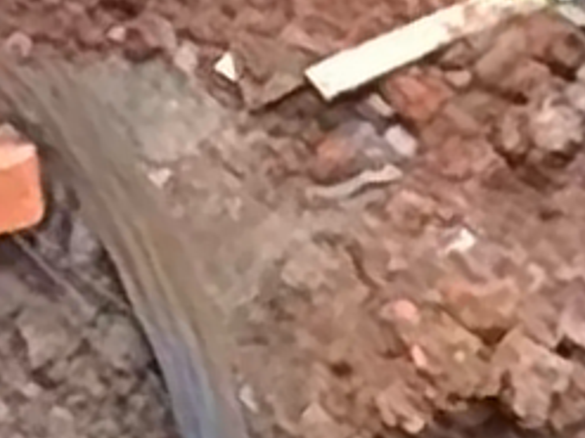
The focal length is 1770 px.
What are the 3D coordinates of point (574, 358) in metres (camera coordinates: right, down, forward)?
(0.165, 0.082, 1.042)

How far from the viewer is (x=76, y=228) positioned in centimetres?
113.5

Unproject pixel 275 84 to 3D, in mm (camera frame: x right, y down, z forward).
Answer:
(-11, -90, 1188)

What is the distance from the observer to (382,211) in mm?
1142

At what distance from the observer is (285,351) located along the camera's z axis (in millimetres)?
1058

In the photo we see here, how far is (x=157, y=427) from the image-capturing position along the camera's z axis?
105.9 cm

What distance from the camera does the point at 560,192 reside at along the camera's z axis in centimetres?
114.5

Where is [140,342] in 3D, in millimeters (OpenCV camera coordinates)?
(-94, 76, 1086)

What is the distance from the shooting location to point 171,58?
3.977ft

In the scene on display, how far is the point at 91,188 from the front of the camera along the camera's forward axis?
112.9 centimetres

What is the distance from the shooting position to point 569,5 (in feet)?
3.952

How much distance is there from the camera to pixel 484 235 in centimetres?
112.7
